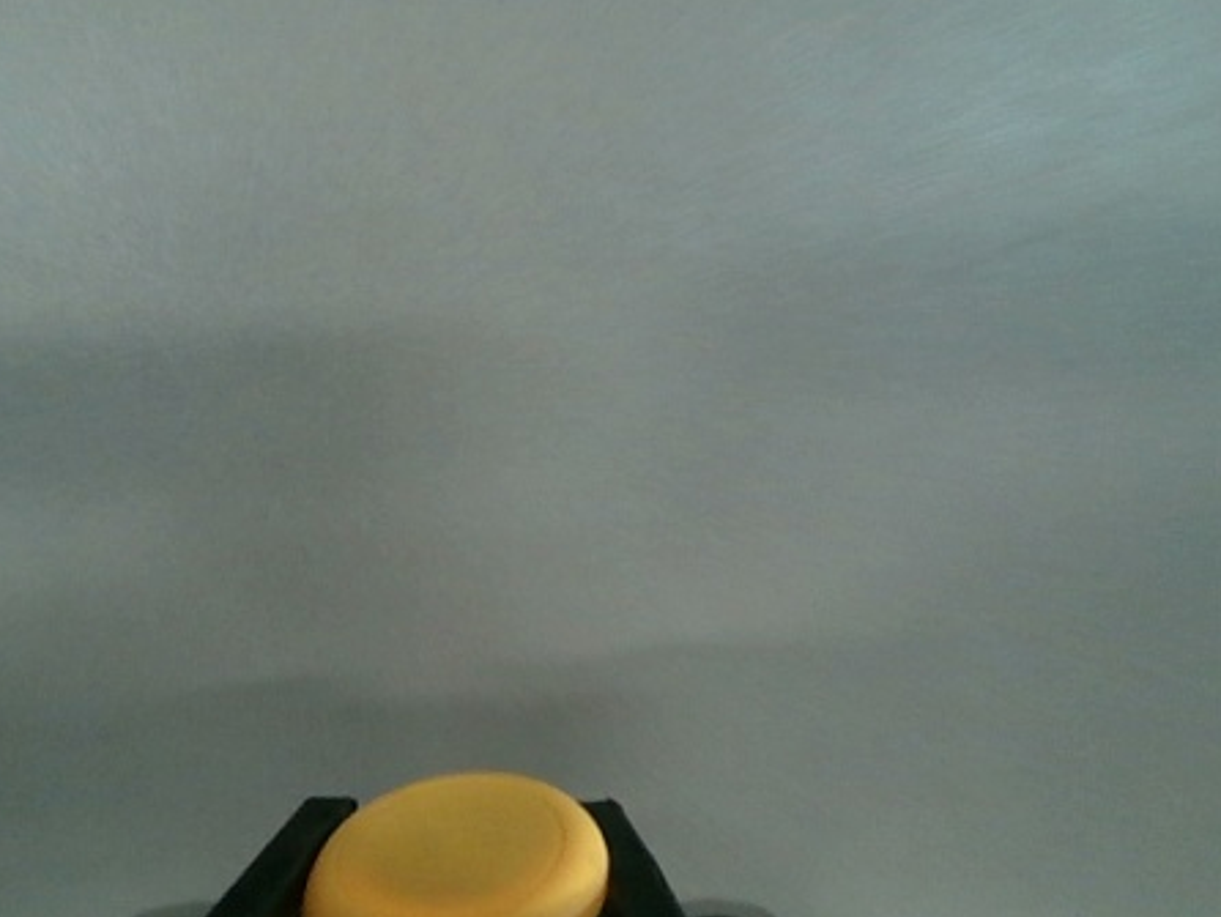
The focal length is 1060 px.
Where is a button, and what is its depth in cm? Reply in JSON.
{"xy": [455, 882], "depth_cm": 12.5}
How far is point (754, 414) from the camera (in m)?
0.20
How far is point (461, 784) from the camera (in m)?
0.14
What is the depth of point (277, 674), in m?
0.22
